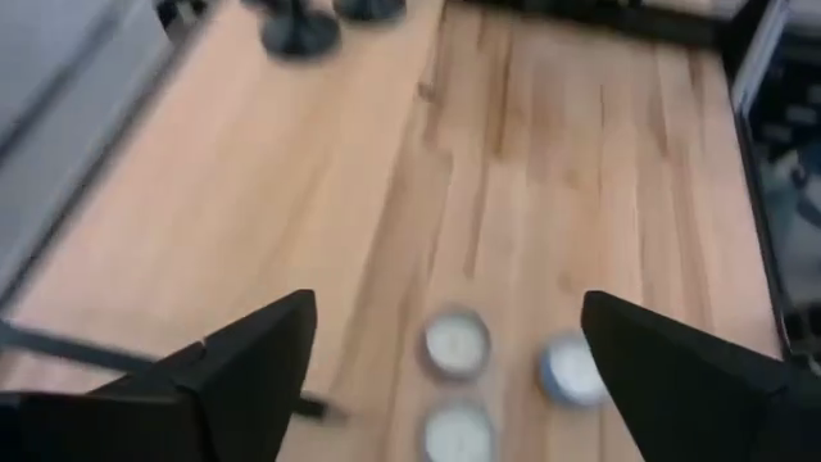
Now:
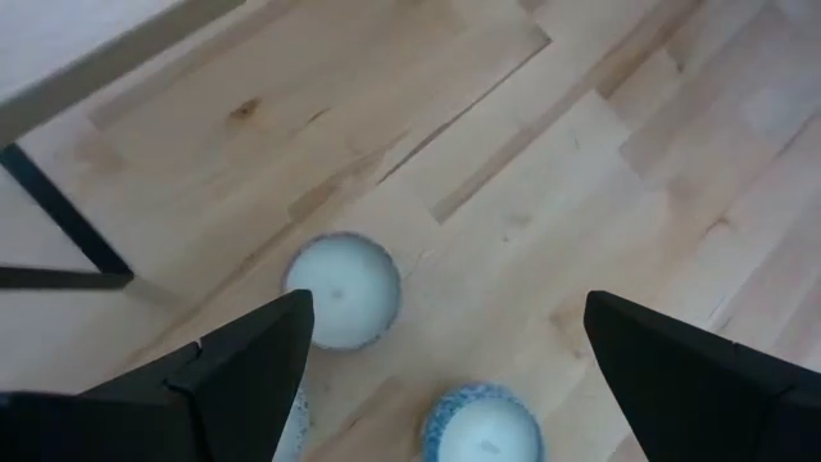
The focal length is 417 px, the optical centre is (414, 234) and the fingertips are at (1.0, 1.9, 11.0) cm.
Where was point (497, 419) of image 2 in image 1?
[573, 353]
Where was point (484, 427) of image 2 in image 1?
[569, 360]
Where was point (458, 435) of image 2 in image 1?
[561, 370]
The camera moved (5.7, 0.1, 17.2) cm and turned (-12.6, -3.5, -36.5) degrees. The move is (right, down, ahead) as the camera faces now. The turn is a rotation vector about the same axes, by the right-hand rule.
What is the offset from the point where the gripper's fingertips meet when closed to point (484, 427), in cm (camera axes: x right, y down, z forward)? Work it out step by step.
Match in image 1: (569, 360)
Lens distortion: small
With the camera's turn undone = (569, 360) rotated by (12.6, 3.5, 36.5) degrees = (512, 343)
Shift in y = 343 - 427 = -84 px
Pixels from centre = 343 - 234 = 109 px
Depth = (focal length × move down - pixels from centre × move ahead) / shift = (417 × 0.1 - 109 × 17.2) / (-84) = (41.7 - 1874.8) / (-84) = -1833.1 / (-84) = 21.8 cm
Right of the camera = (x - centre x) × depth / focal length = (484 - 414) × 21.8 / 417 = 3.7 cm
Down from the camera = (y - centre y) × depth / focal length = (427 - 234) × 21.8 / 417 = 10.1 cm
From the fingertips = (right, down, depth) - fingertips = (3.7, 10.1, 21.8) - (1.0, 1.9, 11.0) = (2.7, 8.2, 10.8) cm
Between the fingers? no
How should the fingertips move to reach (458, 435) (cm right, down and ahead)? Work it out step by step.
Match in image 1: (561, 370)
Lens distortion: small
With the camera's turn undone = (561, 370) rotated by (12.6, 3.5, 36.5) degrees = (500, 345)
Shift in y = 345 - 435 = -90 px
Pixels from centre = 345 - 234 = 111 px
Depth = (focal length × move down - pixels from centre × move ahead) / shift = (417 × 0.1 - 111 × 17.2) / (-90) = (41.7 - 1909.2) / (-90) = -1867.5 / (-90) = 20.8 cm
Right of the camera = (x - centre x) × depth / focal length = (458 - 414) × 20.8 / 417 = 2.2 cm
Down from the camera = (y - centre y) × depth / focal length = (435 - 234) × 20.8 / 417 = 10.0 cm
From the fingertips = (right, down, depth) - fingertips = (2.2, 10.0, 20.8) - (1.0, 1.9, 11.0) = (1.2, 8.1, 9.8) cm
Between the fingers? no
